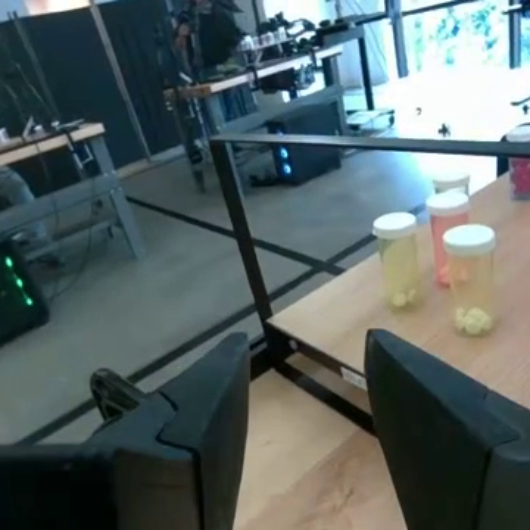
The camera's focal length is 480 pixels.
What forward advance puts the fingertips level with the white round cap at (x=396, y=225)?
Around 7.9 in forward.
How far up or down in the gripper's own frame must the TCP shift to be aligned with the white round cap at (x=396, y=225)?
Shift 0.9 in down.
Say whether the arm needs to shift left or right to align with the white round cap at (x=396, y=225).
Hmm, right.
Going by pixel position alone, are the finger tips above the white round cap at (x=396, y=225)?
No.
